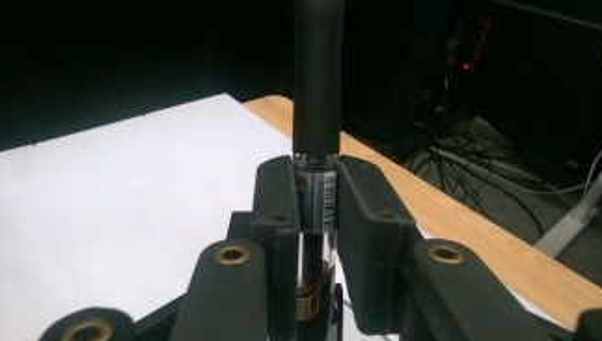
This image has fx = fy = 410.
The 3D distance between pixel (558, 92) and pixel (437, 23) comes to 0.542 m.
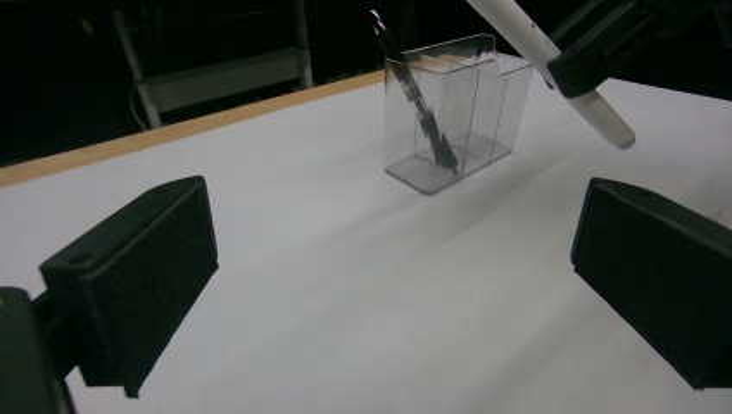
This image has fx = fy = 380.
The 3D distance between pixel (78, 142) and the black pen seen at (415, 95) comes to 1.822 m.
